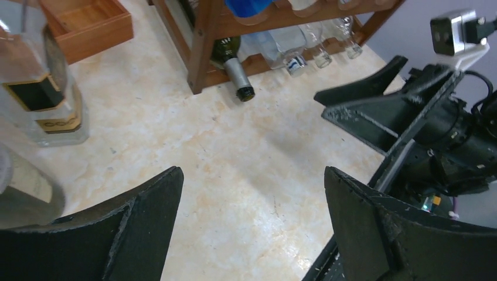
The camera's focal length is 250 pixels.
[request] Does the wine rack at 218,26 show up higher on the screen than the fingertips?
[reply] yes
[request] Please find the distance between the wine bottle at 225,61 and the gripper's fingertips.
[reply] 30.7 centimetres
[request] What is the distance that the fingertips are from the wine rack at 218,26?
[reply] 23.0 centimetres
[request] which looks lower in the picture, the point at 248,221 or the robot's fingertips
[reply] the point at 248,221
